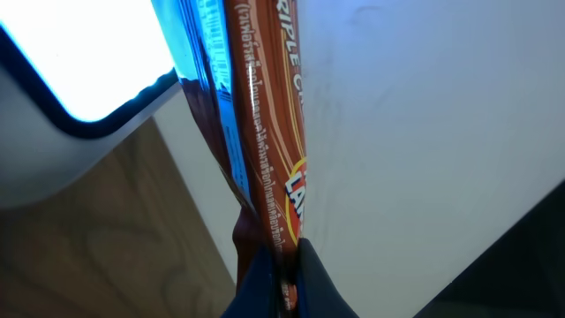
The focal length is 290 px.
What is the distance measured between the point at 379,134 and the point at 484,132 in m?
0.07

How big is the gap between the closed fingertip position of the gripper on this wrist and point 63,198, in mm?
139

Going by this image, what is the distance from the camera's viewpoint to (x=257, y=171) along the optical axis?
0.242 feet

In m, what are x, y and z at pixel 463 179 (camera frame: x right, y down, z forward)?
(0.158, 0.019, 0.245)

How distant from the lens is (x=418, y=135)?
210mm

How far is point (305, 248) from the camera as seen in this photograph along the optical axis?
0.08 meters

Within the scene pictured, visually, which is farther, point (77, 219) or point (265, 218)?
point (77, 219)

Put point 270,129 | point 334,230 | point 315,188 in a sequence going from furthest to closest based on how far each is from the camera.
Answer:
point 334,230
point 315,188
point 270,129

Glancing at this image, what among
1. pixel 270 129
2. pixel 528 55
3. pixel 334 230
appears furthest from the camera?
pixel 334 230

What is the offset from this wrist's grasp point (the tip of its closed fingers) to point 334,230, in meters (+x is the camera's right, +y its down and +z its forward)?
(0.063, 0.050, 0.238)

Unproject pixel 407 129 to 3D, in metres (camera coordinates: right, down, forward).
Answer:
(0.092, -0.020, 0.206)

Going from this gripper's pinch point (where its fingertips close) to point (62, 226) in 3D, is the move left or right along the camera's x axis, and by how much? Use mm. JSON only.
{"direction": "left", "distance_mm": 123}

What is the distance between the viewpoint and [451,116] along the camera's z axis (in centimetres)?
19.4

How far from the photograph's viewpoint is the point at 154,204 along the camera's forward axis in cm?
25.5

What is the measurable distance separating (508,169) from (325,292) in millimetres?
247

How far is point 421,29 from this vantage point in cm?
15.2

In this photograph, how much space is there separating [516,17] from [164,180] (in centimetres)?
27.7

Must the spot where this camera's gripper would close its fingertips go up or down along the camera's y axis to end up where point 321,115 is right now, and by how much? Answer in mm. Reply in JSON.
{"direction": "up", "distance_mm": 65}

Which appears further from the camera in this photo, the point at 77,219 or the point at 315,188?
the point at 315,188

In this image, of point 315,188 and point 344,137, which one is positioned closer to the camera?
point 344,137

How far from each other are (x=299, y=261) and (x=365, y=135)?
156 millimetres

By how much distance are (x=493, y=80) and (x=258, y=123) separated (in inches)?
6.81

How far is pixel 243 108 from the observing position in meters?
0.07

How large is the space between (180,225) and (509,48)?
12.25 inches

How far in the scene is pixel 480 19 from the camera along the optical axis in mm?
146

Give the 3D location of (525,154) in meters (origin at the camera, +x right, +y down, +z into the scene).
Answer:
(0.188, -0.003, 0.217)

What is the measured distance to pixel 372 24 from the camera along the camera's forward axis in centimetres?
15.3
